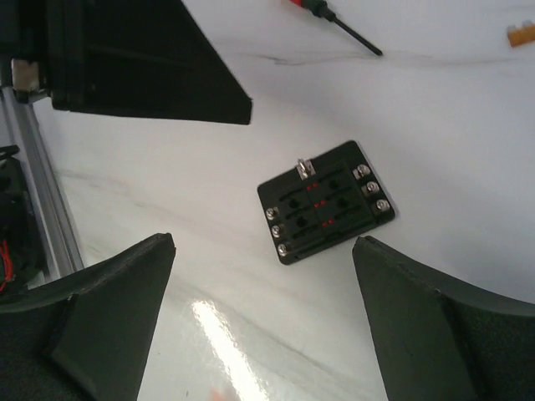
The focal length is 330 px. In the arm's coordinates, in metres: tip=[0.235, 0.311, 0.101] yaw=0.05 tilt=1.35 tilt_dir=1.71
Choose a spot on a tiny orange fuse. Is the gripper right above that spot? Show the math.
Tiny orange fuse: at (522, 35)
Where the gripper would land: (310, 282)
Offset right in the picture ~ 0.167 m
Offset up in the picture ~ 0.158 m
Picture right, in the arm's axes = (cos(yaw), sin(yaw)) = (cos(0.05), sin(0.05)) = (0.999, 0.050)
Picture up, in the arm's axes = (-sin(yaw), cos(yaw)) = (-0.050, 0.999)
Move = offset right * picture right + offset up * picture up = 0.167 * (0.999, 0.050) + 0.158 * (-0.050, 0.999) = (0.159, 0.166) m
New position = tip + move = (0.235, 0.311) + (0.159, 0.166) = (0.394, 0.477) m
Distance to move = sqrt(0.159**2 + 0.166**2) = 0.230 m
Lined up (within 0.02 m)? 0.230 >= 0.02, so no
